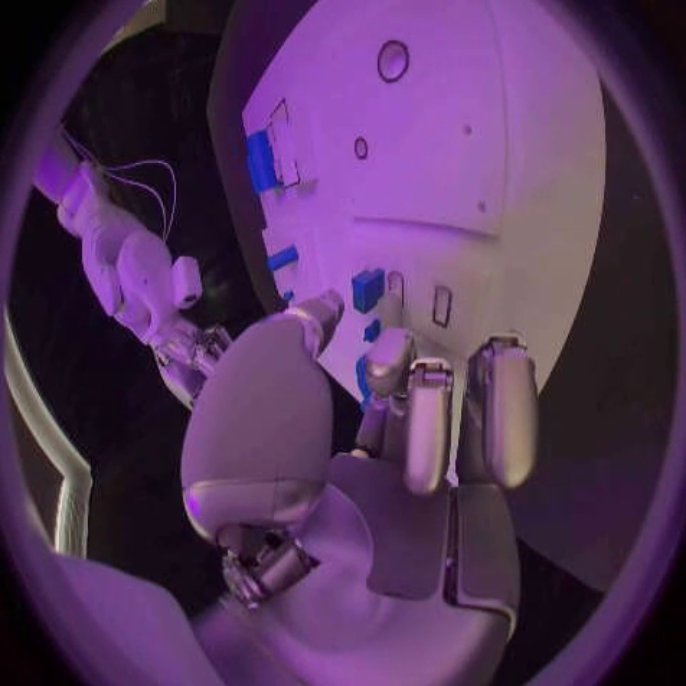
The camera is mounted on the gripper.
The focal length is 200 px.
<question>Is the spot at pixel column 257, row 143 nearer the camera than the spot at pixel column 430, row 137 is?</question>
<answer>no</answer>
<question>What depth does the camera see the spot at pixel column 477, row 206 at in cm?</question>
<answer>7.4 centimeters</answer>
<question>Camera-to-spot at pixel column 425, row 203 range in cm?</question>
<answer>9.5 centimeters</answer>
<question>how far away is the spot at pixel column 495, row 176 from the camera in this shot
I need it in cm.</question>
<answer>6.1 centimeters</answer>
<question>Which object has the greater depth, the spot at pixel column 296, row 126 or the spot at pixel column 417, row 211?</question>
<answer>the spot at pixel column 296, row 126</answer>
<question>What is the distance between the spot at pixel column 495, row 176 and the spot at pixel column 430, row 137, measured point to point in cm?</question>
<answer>3.7 centimeters</answer>
